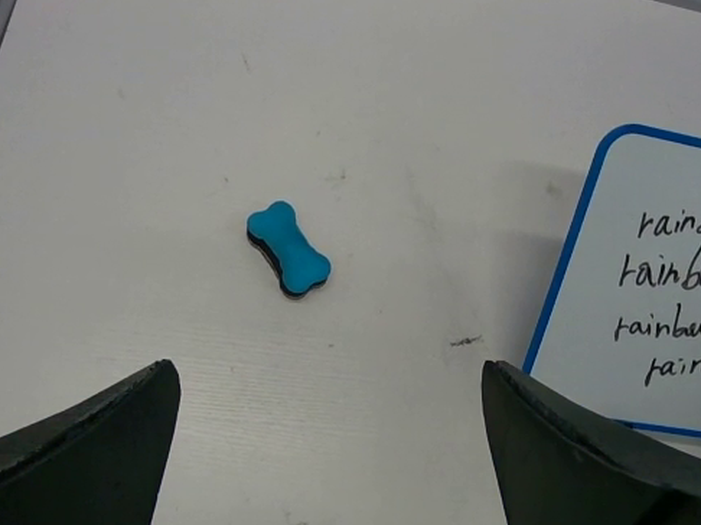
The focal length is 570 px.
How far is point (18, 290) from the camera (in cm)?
40.0
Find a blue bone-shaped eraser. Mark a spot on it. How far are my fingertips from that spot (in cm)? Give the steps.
Where the fingertips would meet: at (331, 374), depth ≈ 14.9 cm
Blue bone-shaped eraser: at (287, 250), depth ≈ 42.5 cm
Forward = object depth - fingertip depth = 42.5 - 14.9 = 27.6 cm
Right of the fingertips ≈ -4.2 cm
Down from the fingertips ≈ -6.1 cm
Straight-line distance = √(forward² + right² + down²) = √(27.6² + (-4.2)² + (-6.1)²) = 28.6 cm
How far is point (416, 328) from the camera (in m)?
0.445
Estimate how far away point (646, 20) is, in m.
0.588
